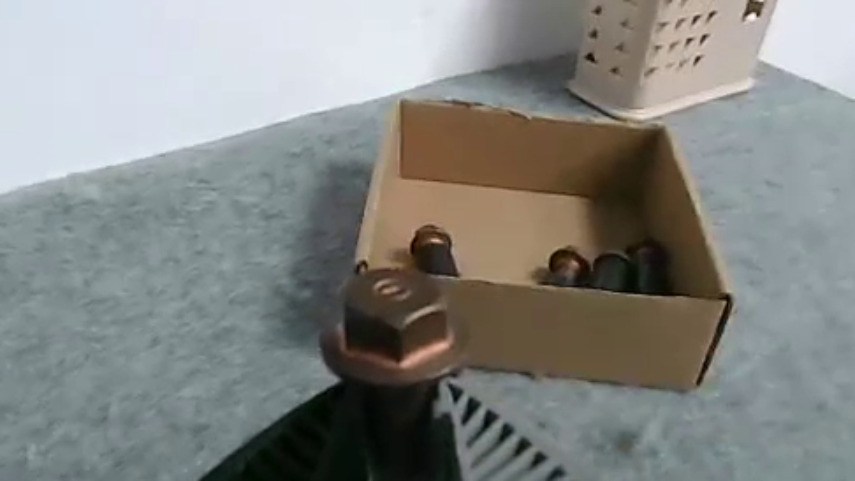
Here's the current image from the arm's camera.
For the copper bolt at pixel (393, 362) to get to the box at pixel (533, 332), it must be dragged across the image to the right.
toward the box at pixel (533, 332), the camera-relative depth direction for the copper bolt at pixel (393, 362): farther
